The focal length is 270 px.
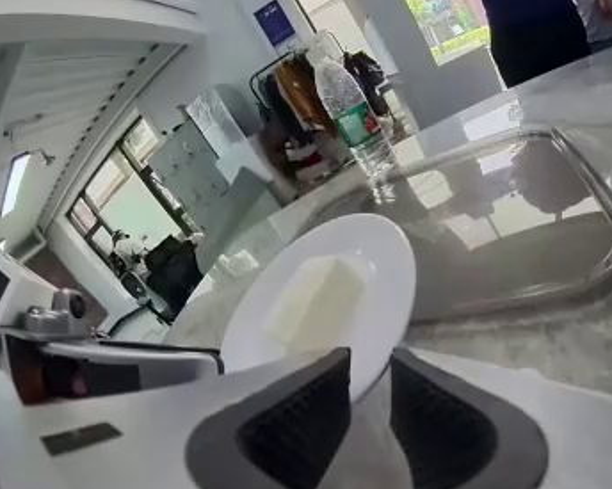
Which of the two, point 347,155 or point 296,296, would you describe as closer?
point 296,296

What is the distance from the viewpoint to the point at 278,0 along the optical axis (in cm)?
229.5

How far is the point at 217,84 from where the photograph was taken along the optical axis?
273.3 centimetres

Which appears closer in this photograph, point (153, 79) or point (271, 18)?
point (271, 18)

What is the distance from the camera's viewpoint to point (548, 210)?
155mm

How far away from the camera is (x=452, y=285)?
17.6 cm

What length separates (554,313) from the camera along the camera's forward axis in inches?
4.38

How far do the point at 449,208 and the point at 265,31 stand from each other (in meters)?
3.276

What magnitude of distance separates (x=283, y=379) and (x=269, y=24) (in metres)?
3.423

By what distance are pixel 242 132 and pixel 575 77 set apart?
294.1 centimetres

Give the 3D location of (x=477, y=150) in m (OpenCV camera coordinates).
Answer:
(0.226, -0.125, 0.294)

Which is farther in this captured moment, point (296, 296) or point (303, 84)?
point (303, 84)

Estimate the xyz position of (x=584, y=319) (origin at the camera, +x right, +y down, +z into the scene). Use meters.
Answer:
(0.146, 0.047, 0.096)

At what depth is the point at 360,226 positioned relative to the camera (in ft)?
0.554

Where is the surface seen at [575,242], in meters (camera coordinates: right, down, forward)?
(0.176, 0.004, 0.122)

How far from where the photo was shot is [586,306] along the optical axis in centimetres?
9.8

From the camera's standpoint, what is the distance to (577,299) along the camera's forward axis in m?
0.105

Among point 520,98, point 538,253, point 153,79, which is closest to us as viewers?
point 538,253

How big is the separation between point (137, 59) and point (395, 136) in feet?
10.804

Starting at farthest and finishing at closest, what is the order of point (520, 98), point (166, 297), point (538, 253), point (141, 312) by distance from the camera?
point (141, 312) → point (166, 297) → point (520, 98) → point (538, 253)

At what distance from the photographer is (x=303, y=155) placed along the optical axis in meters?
2.780

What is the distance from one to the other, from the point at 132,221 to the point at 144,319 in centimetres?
162.9

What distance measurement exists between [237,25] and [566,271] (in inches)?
140.32
